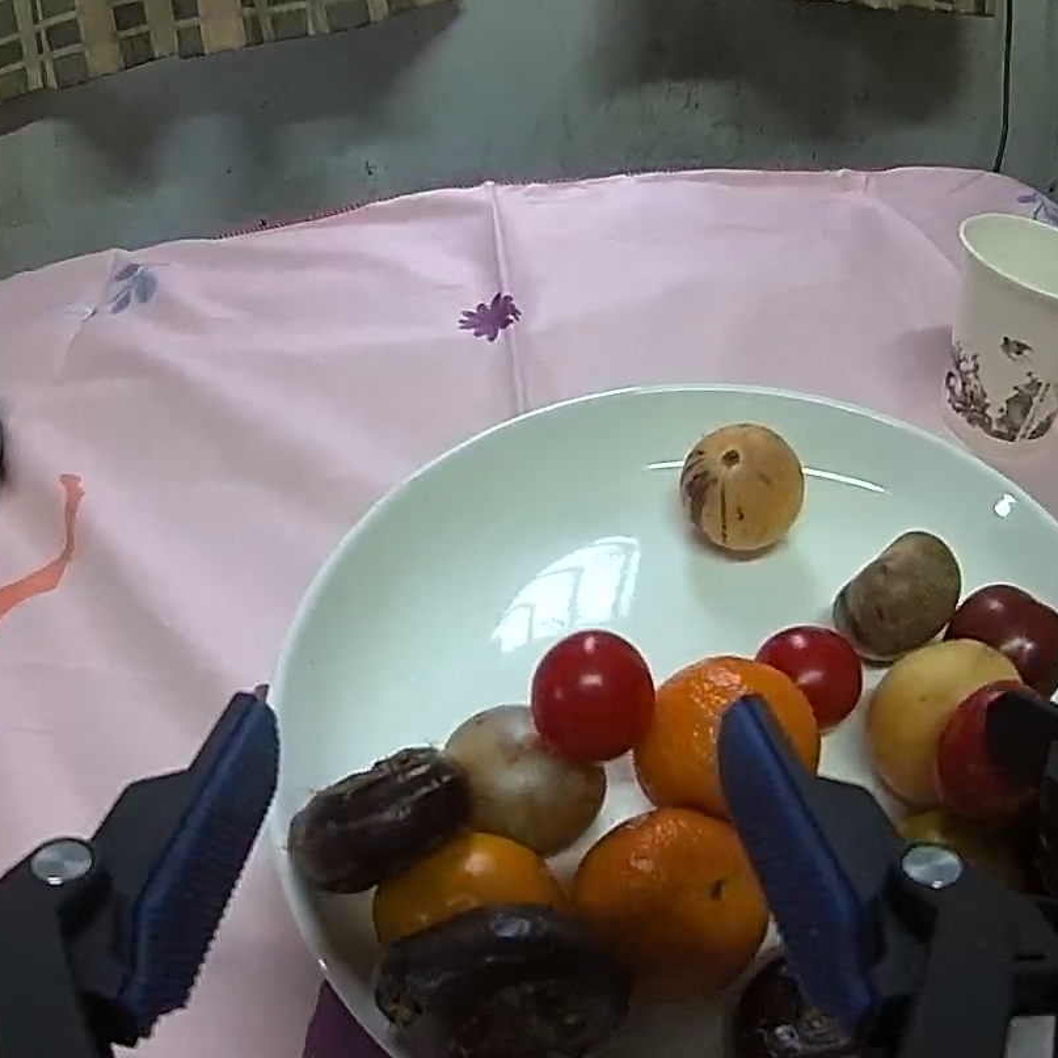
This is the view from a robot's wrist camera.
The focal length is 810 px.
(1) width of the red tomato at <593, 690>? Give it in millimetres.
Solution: 27 millimetres
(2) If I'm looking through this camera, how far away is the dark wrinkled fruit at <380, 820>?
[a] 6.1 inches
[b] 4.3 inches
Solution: [a] 6.1 inches
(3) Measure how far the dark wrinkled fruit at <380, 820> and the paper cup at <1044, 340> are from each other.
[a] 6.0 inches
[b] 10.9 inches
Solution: [b] 10.9 inches
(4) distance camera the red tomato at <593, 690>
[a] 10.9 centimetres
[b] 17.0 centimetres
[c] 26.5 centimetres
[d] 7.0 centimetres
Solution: [b] 17.0 centimetres
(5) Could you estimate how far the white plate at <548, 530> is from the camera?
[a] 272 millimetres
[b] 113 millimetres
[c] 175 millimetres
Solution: [a] 272 millimetres
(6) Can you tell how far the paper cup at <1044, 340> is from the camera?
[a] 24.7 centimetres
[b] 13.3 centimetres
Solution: [a] 24.7 centimetres
